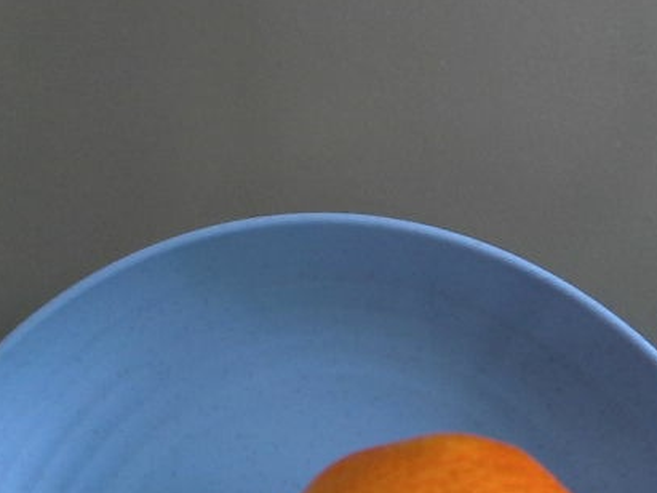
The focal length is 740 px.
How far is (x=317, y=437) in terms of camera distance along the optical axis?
19.7cm

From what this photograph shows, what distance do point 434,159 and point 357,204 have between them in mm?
25

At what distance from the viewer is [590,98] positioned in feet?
0.659

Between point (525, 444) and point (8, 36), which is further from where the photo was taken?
point (8, 36)

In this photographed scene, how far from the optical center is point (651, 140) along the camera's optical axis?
0.646ft

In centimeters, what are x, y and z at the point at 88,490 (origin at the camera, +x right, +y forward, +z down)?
(-6.1, 19.6, 6.2)

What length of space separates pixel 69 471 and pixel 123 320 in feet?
0.136

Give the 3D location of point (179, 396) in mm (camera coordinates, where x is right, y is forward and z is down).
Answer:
(-39, 198, 39)

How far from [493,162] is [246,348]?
3.30 inches

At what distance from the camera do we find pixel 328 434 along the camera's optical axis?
0.644 feet

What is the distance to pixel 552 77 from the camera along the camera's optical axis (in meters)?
0.203

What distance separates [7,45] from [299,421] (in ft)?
0.472

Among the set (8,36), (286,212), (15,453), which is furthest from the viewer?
(8,36)

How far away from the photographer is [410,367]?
0.194 metres

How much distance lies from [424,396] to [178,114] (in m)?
0.107

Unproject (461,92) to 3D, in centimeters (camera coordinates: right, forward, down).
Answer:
(3.8, 20.6, -4.4)

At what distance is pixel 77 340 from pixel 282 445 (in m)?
0.059

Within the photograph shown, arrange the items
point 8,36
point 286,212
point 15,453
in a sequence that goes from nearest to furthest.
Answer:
point 15,453
point 286,212
point 8,36

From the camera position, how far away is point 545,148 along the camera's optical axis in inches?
7.91

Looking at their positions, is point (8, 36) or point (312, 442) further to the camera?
point (8, 36)

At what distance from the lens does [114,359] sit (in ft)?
0.626

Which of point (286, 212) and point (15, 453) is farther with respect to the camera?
point (286, 212)

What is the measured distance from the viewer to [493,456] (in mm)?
134
